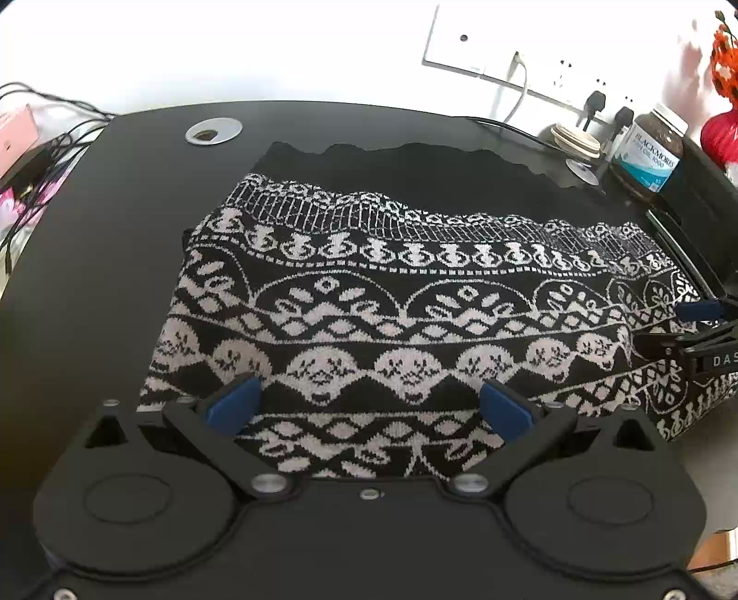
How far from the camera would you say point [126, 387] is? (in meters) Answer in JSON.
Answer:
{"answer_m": 0.135}
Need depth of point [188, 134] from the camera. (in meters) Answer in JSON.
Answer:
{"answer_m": 0.275}
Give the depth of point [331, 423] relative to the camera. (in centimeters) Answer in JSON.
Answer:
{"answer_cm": 13.0}
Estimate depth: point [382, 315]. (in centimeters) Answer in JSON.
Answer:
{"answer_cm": 16.2}
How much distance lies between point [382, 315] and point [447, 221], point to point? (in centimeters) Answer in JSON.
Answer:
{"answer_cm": 9.1}
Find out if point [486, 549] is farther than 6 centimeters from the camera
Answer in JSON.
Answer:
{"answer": false}
